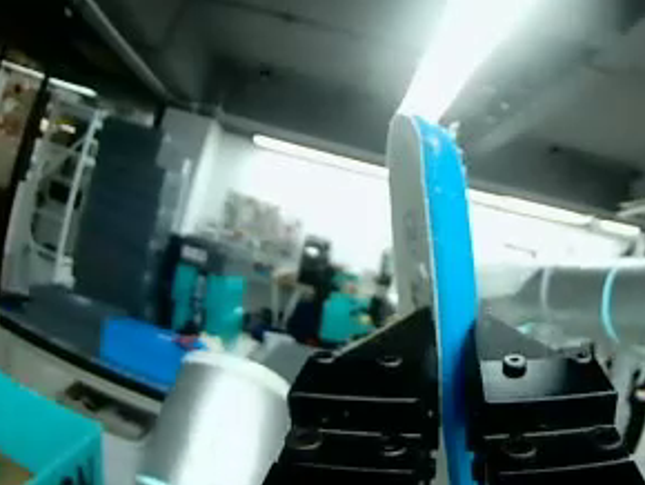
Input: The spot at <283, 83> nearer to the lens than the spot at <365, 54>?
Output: No
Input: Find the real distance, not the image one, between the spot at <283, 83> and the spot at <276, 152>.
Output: 78 cm
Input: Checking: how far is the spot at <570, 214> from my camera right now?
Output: 445 cm
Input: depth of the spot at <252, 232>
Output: 487 cm
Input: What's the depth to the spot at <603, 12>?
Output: 194 cm
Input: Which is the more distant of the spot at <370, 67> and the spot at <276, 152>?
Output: The spot at <276, 152>
